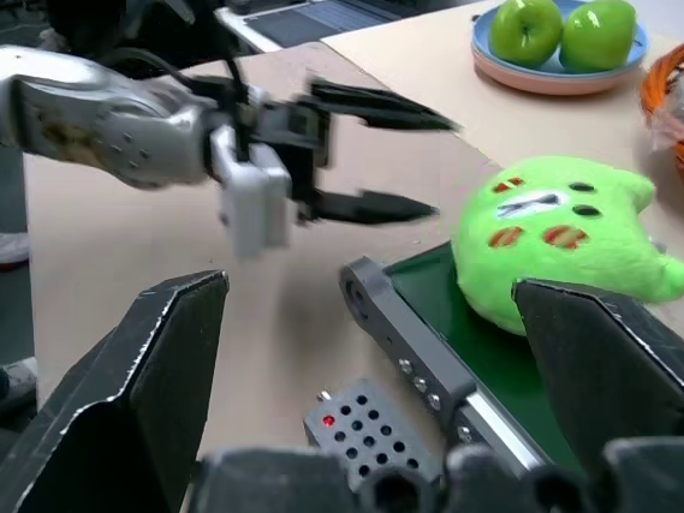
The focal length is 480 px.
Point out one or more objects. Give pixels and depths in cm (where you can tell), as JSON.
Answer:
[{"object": "toy", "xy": [547, 239], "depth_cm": 21.8}, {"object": "belt", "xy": [489, 361]}]

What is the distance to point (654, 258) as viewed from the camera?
0.209m

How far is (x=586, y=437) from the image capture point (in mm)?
78

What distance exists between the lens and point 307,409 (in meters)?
0.266

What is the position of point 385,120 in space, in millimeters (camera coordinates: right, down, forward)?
(25, -77, 272)

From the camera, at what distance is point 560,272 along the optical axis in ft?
0.694

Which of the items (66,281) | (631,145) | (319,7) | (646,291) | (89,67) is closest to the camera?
(646,291)

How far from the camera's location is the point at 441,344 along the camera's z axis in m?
0.219

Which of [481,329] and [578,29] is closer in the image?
[481,329]

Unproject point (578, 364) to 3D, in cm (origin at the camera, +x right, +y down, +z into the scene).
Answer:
(4.0, 1.8, 8.0)

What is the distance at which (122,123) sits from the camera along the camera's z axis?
0.822 ft

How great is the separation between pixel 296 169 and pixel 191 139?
2.29 inches

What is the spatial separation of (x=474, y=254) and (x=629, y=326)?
0.170 meters

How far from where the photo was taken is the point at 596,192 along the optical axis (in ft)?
0.764

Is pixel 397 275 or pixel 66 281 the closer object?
pixel 397 275

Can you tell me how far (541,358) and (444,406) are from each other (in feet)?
0.404

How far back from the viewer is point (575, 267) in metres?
0.210

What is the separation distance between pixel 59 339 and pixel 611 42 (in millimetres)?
545
